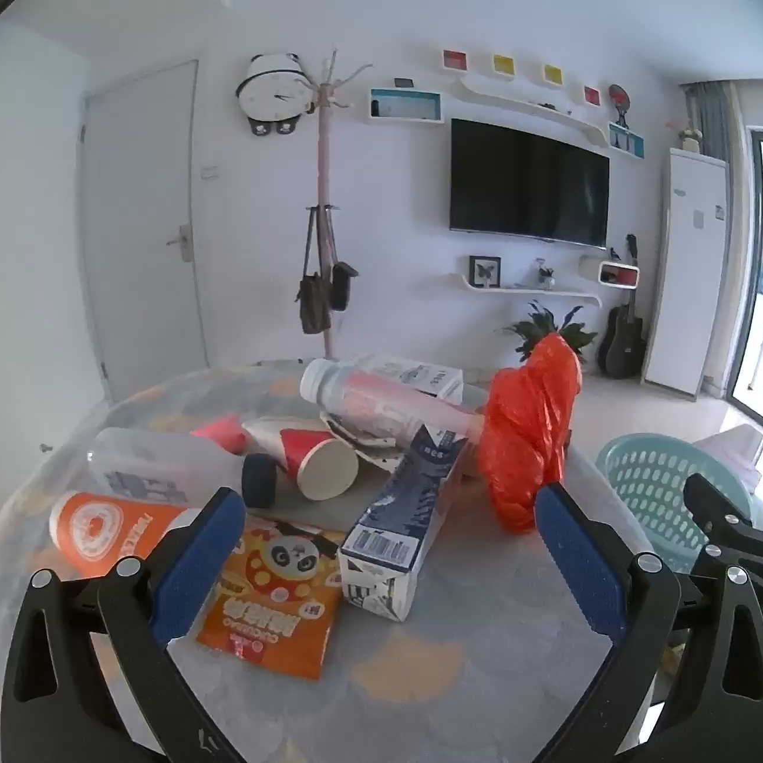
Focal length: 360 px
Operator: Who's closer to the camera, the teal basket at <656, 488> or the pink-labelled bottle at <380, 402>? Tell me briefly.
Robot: Should be the pink-labelled bottle.
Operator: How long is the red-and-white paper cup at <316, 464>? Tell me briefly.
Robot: Estimated 79 millimeters.
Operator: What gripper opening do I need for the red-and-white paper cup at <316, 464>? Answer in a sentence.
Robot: That'd be about 44 millimeters.
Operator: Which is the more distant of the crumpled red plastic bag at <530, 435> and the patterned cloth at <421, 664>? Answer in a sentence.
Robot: The crumpled red plastic bag is more distant.
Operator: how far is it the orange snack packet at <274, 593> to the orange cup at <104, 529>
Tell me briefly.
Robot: Approximately 113 millimeters.
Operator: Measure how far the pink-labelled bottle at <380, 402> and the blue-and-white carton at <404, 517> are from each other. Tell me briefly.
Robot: Close to 116 millimeters.
